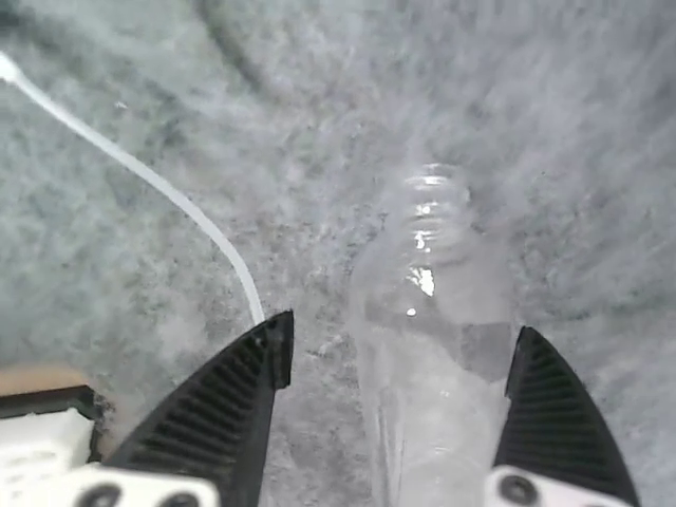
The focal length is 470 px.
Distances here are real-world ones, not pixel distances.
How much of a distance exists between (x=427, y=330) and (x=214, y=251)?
71mm

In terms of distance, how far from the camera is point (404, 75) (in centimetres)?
12.9

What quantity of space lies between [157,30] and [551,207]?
0.396ft

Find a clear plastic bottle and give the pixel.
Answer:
[434,296]

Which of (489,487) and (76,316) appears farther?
(76,316)

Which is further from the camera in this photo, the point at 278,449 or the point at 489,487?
the point at 278,449

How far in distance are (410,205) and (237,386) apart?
0.073 meters

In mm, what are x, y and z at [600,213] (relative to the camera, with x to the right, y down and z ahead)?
(76, -12, 144)

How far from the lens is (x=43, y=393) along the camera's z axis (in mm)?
167

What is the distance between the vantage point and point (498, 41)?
0.412 ft

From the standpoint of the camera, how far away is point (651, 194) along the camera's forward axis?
141 mm

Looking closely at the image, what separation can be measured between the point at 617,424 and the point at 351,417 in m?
0.097

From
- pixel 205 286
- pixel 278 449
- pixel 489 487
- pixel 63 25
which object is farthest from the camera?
pixel 278 449

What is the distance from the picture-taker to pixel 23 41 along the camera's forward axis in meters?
0.126

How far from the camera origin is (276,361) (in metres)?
0.116

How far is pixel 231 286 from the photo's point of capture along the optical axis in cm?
15.5

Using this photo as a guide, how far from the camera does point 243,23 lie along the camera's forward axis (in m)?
0.124

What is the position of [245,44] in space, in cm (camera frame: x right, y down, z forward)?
(-2.7, -5.5, 12.6)
